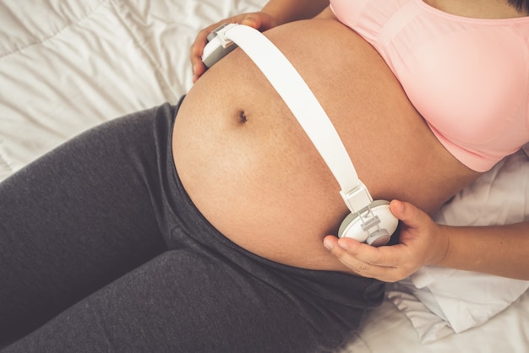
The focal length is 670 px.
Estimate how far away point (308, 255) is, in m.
0.915
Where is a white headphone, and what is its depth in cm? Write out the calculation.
Pixel: (313, 125)
Endpoints: (232, 24), (388, 240)
Size in pixels = sqrt((388 - 232)**2 + (240 - 24)**2) = 266 px
Actual size ~ 32.6 cm
Depth = focal length * actual size / size in pixels = 670 * 32.6 / 266 = 82.1 cm
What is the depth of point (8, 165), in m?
1.151
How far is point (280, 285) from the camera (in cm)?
92.7
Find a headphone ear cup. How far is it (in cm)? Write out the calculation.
Pixel: (368, 232)
Endpoints: (338, 233), (397, 219)
Size in pixels = sqrt((397 - 338)**2 + (233 - 219)**2) = 61 px
Actual size ~ 7.7 cm
Depth = focal length * actual size / size in pixels = 670 * 7.7 / 61 = 84.6 cm
